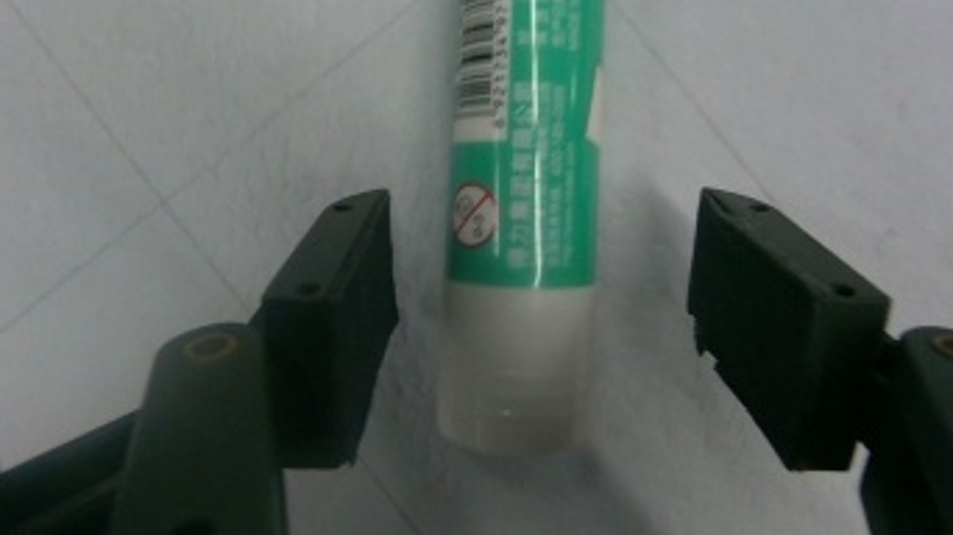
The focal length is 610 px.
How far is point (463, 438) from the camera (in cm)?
9.4
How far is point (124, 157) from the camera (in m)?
0.119
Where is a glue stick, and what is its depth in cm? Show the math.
Pixel: (525, 154)
Opposite edges: (453, 155), (598, 162)
Size in the image = sqrt((598 - 453)^2 + (162 - 155)^2) = 145 px
True size: about 2.3 cm
Depth = focal length * true size / size in the image = 610 * 2.3 / 145 = 9.7 cm
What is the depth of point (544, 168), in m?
0.092
